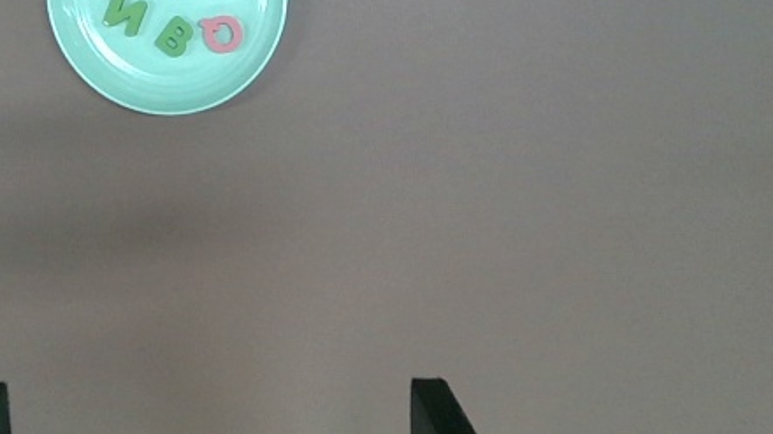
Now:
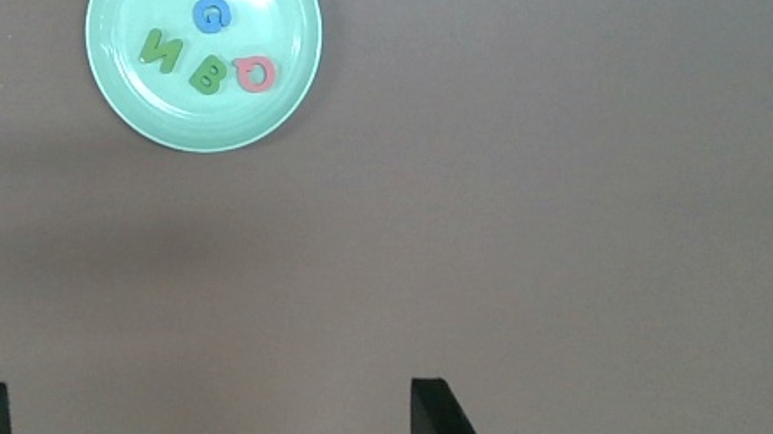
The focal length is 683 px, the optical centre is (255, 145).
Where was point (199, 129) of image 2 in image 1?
[166, 91]
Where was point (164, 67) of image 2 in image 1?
[129, 30]
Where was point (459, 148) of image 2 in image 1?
[429, 104]
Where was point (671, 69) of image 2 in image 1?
[640, 18]
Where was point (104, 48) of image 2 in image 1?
[67, 11]
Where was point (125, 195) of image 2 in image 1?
[95, 161]
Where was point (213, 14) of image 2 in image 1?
out of view
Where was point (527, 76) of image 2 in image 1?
[496, 29]
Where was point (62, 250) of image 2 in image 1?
[34, 218]
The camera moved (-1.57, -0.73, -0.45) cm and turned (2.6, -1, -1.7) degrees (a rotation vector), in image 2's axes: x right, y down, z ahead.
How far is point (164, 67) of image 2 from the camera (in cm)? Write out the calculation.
Same point in image 1: (129, 30)
Lens distortion: small
Corrected for the turn = (129, 30) rotated by (-2.6, 1, 1.7) degrees = (145, 58)
Disparity in x = 145 - 164 = -19 px
Pixels from centre = 145 - 255 = -110 px
Depth = (focal length * move right - pixels from centre * move ahead) / disparity = (683 * (-1.57) - (-110) * (-0.45)) / (-19) = (-1072.31 - 49.5) / (-19) = -1121.81 / (-19) = 59.0 cm
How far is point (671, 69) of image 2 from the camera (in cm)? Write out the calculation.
Same point in image 1: (640, 18)
Lens distortion: small
Corrected for the turn = (640, 18) rotated by (-2.6, 1, 1.7) degrees = (656, 60)
Disparity in x = 656 - 671 = -15 px
Pixels from centre = 656 - 255 = 401 px
Depth = (focal length * move right - pixels from centre * move ahead) / disparity = (683 * (-1.57) - 401 * (-0.45)) / (-15) = (-1072.31 - (-180.45)) / (-15) = -891.86 / (-15) = 59.5 cm
